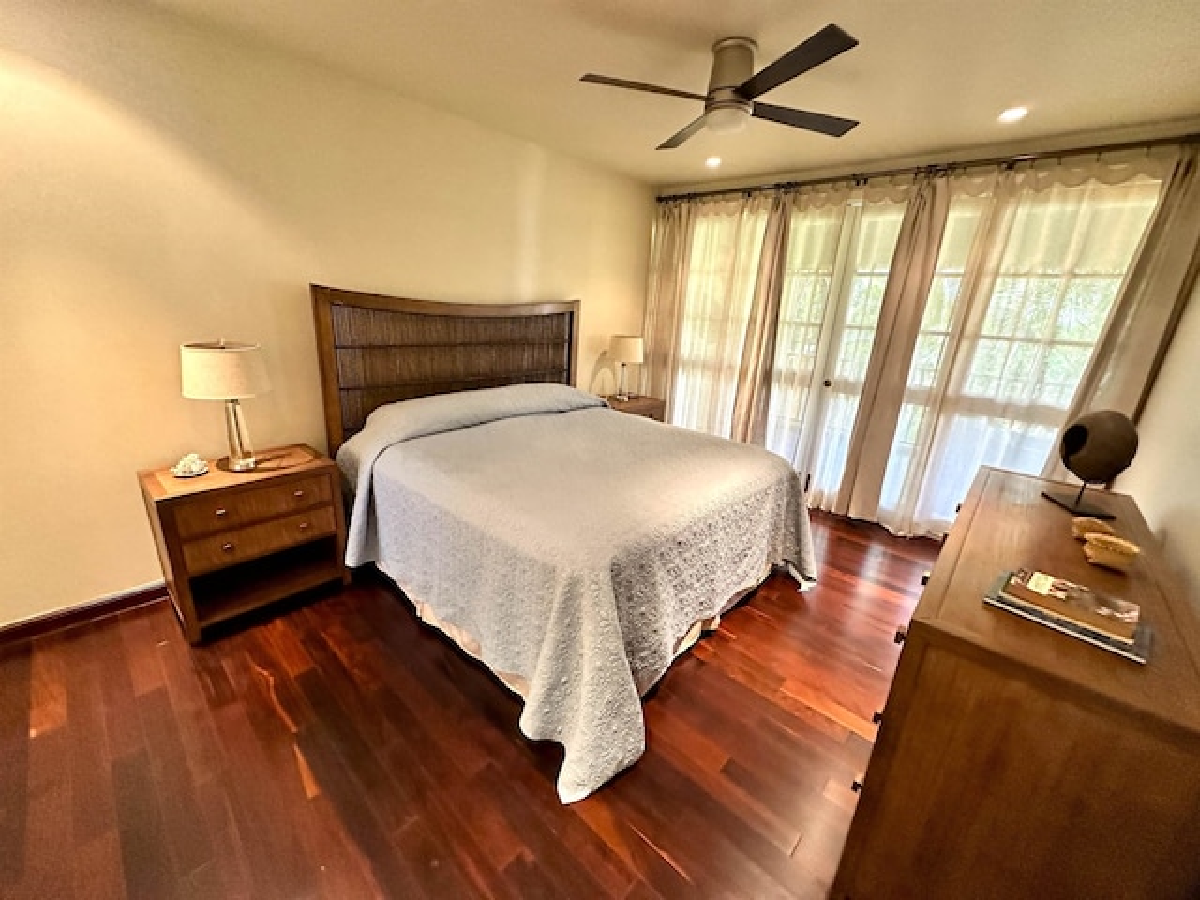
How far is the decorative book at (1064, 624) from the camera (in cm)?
88.8
